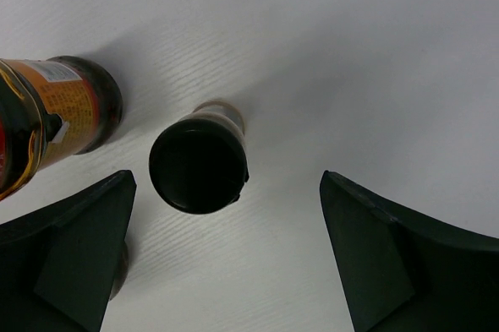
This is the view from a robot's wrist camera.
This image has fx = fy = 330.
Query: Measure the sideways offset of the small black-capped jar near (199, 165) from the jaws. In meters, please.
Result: left by 0.011 meters
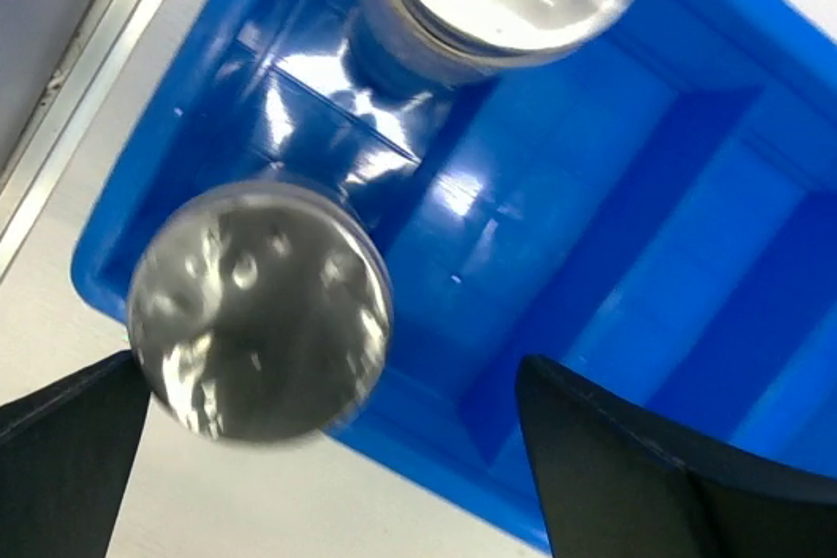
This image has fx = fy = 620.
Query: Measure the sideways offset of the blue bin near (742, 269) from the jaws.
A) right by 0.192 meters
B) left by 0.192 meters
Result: A
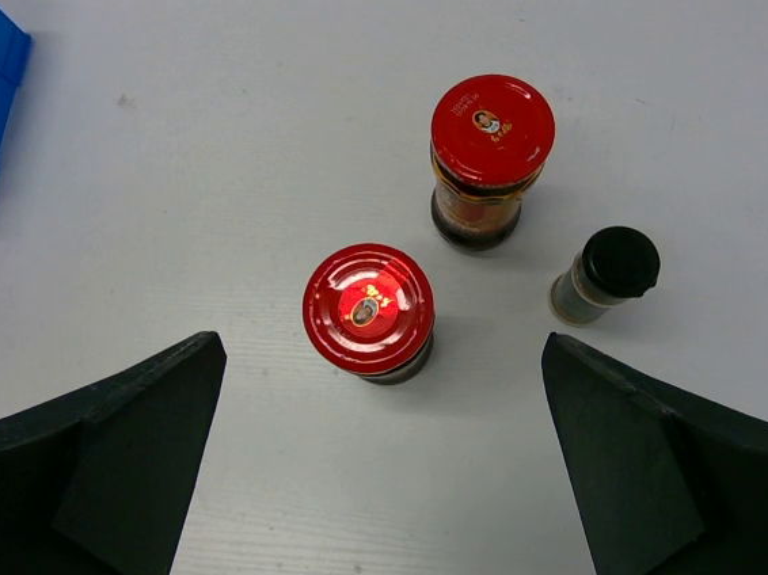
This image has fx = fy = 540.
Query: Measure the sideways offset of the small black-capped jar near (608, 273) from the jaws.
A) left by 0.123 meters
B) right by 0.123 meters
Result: B
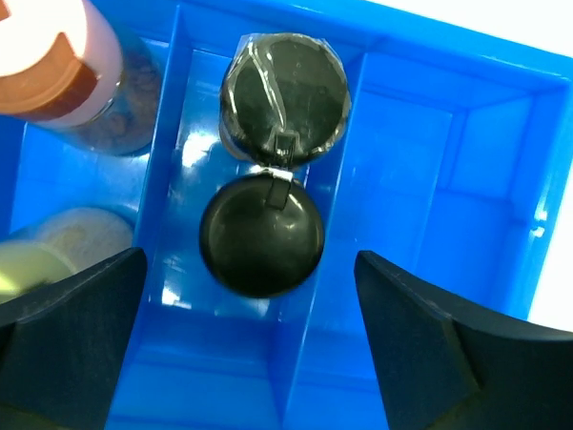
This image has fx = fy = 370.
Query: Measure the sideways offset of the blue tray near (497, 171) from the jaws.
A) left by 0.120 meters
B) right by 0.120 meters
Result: B
